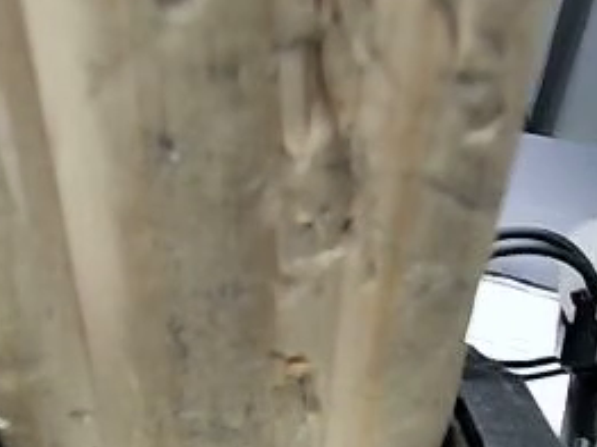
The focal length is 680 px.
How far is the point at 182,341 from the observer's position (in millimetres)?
55

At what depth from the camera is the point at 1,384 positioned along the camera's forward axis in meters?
0.058

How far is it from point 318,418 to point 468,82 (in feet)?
0.098

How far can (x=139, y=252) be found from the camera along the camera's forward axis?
0.171 ft

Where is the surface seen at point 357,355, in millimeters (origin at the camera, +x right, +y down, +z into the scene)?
(5, 11, 57)

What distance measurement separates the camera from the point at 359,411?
5.9cm

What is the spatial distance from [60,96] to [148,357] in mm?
22

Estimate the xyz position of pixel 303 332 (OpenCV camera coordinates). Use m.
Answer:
(0.000, 0.009, 0.055)

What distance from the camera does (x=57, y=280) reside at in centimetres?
5.3

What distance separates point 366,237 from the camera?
0.053 metres

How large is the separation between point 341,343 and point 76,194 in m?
0.024

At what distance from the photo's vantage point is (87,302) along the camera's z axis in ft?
0.176

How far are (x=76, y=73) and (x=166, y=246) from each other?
0.014 metres

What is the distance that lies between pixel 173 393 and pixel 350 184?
0.023 meters

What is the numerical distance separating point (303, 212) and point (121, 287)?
15 mm

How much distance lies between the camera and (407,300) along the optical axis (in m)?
0.055

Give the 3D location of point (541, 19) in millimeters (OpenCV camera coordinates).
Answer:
(16, -13, 48)

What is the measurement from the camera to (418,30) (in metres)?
0.047
